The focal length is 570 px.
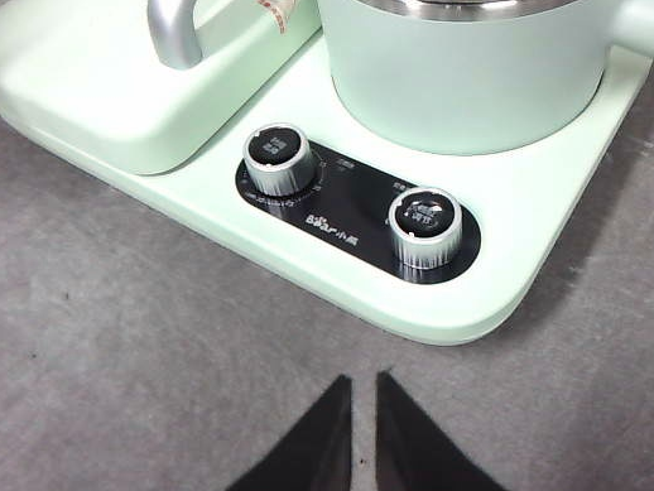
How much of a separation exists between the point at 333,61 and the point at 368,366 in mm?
164

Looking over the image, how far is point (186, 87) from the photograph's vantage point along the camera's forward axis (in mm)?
303

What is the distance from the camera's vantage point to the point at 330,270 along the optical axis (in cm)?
26.6

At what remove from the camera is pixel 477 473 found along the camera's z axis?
0.08 metres

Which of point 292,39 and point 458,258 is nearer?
point 458,258

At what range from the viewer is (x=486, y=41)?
0.771 feet

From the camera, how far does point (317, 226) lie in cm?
28.0

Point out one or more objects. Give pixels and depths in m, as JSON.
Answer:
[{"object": "bare grey table", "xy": [100, 374], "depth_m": 0.316}]

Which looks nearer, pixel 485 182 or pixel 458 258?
pixel 458 258

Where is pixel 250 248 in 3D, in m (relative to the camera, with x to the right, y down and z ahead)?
(-0.038, 0.001, 0.289)

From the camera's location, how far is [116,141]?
29.8 cm

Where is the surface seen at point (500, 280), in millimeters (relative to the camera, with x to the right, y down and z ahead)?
(77, 16, 250)

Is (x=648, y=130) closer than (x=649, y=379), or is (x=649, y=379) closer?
(x=649, y=379)

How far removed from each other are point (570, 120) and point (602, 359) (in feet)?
0.41

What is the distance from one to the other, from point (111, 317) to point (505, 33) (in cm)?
25.6

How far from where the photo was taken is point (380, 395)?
0.358 ft

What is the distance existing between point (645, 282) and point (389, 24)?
191mm

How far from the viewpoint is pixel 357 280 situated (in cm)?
26.0
